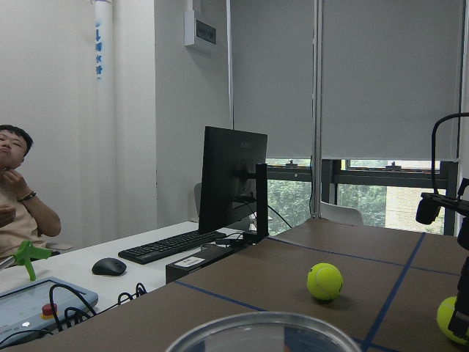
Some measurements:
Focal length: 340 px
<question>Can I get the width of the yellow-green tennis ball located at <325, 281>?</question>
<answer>0.064 m</answer>
